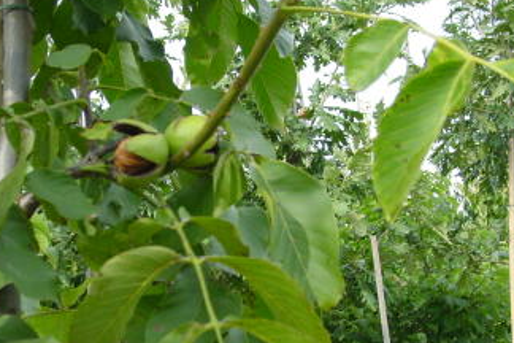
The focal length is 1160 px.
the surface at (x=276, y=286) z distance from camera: 82 centimetres.
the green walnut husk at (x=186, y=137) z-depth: 90 centimetres.
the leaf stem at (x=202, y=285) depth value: 85 centimetres.
